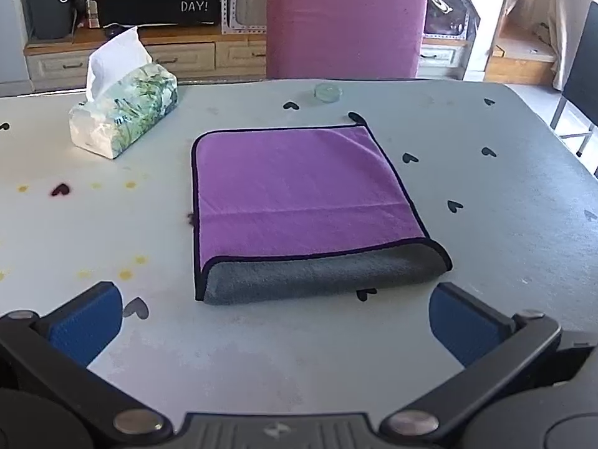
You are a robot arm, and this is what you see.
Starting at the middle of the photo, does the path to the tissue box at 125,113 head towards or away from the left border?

towards

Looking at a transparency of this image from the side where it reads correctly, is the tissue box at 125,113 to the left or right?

left

